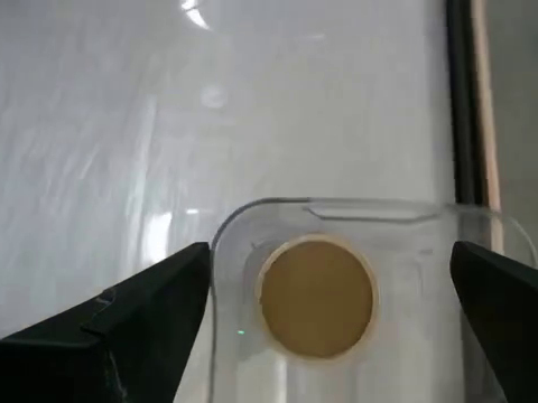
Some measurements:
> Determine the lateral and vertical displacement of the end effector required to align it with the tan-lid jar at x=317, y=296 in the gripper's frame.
0.4 cm to the left / 4.4 cm down.
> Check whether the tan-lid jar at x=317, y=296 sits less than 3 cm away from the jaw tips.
No.
